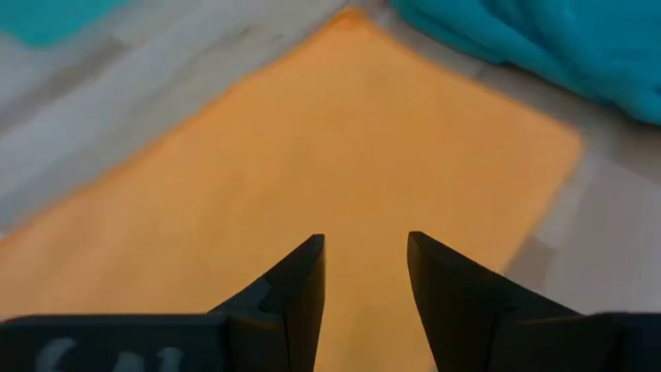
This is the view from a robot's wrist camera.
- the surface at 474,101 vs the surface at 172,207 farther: the surface at 474,101
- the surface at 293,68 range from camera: 23.7 centimeters
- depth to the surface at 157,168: 19.8 centimeters
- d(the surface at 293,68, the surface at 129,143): 11.8 centimeters
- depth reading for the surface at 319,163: 19.7 centimeters
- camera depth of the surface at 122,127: 21.5 centimeters
